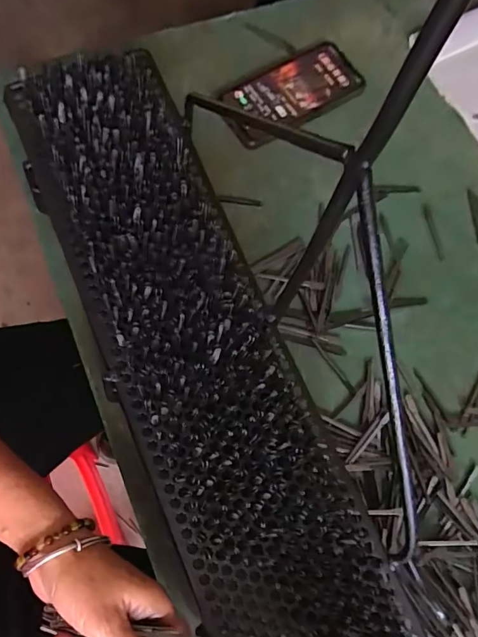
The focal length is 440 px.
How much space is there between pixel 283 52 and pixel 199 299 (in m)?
0.387

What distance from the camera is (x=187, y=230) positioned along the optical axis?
0.392 metres

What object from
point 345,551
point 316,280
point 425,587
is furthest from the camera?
point 316,280

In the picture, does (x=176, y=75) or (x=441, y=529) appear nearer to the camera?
(x=441, y=529)

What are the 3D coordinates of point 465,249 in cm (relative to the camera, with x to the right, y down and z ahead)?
(23.1, -5.7, 54.4)

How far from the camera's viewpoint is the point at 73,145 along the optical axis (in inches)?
16.52

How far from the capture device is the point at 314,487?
0.319m

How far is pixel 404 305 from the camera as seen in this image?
49.4cm

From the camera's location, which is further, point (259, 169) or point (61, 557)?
point (259, 169)

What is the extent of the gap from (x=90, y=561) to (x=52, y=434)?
29.4 centimetres

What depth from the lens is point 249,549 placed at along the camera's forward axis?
0.293m

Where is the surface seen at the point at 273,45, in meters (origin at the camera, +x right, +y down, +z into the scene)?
(0.029, -0.295, 0.633)

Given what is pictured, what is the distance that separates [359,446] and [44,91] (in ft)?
1.379

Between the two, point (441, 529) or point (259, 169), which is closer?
point (441, 529)

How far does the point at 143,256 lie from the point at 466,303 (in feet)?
1.116

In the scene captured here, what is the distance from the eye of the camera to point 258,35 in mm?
632

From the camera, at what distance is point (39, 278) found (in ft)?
3.732

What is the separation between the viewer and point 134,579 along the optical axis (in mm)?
241

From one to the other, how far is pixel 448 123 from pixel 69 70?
1.348ft

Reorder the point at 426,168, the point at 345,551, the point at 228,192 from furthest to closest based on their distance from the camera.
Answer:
the point at 426,168 > the point at 228,192 > the point at 345,551

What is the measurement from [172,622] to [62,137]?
16.11 inches

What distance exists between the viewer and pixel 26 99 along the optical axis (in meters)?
0.433

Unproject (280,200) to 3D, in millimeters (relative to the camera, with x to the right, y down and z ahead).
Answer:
(38, -112, 538)
